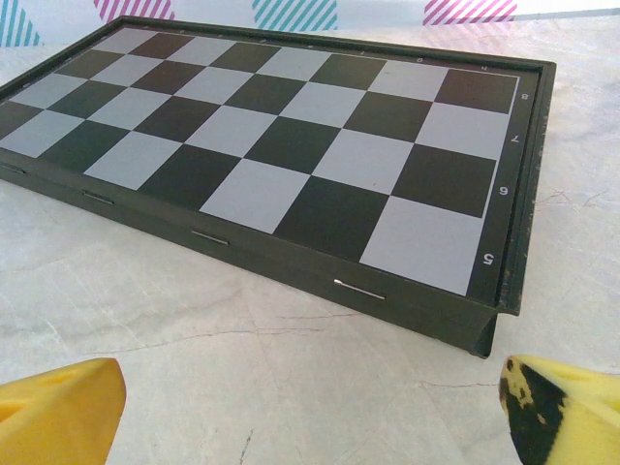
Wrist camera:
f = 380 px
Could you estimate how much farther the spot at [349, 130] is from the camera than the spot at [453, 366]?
about 1.8 in
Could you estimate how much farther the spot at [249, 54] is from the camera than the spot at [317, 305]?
about 3.5 in
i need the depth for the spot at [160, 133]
about 8.8 in
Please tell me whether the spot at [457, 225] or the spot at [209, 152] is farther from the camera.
the spot at [209, 152]
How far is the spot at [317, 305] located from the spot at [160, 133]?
about 5.4 in
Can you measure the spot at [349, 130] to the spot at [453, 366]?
about 5.0 in
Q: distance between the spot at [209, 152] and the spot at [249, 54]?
about 4.3 in
